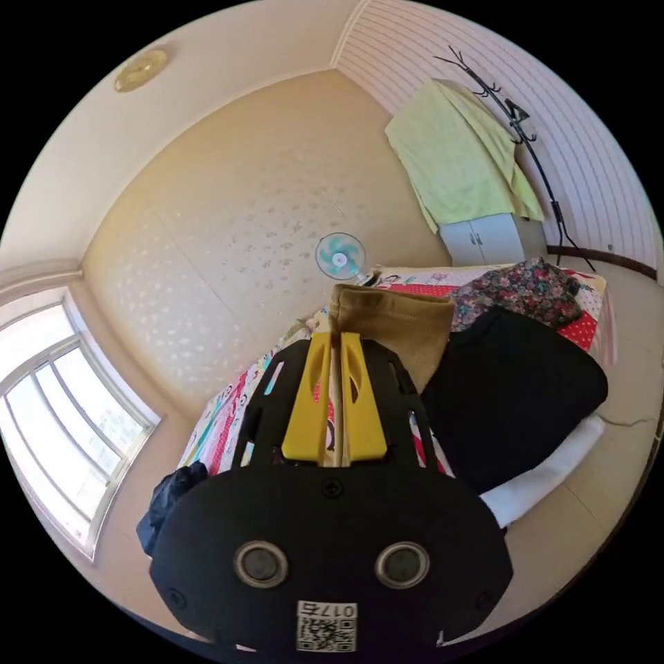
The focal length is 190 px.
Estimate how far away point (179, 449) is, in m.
1.354
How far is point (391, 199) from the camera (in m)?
1.530
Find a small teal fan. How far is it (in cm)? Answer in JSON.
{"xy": [342, 256], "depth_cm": 134.1}
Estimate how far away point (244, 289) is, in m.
1.555
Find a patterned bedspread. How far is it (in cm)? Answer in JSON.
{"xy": [213, 441], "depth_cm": 98.8}
